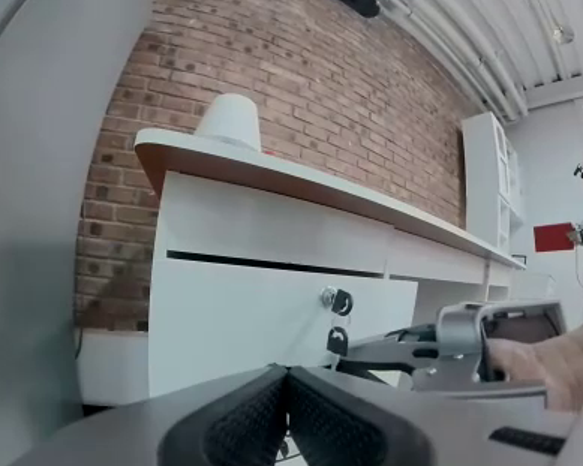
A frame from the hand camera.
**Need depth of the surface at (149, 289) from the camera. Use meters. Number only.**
0.627

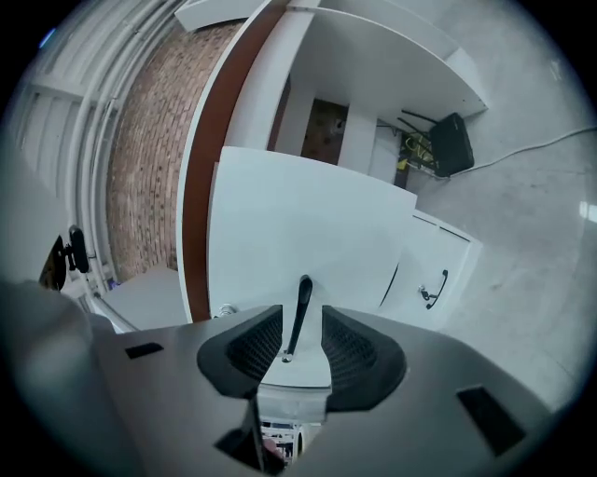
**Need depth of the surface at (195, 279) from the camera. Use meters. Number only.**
0.205

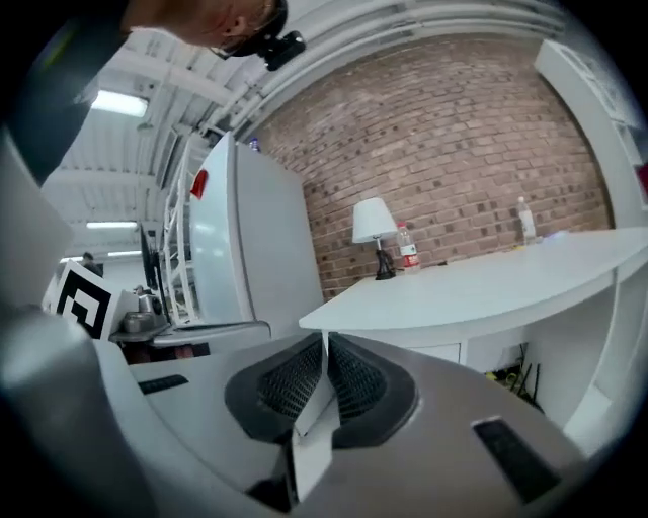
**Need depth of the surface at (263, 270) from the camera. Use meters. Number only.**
0.577

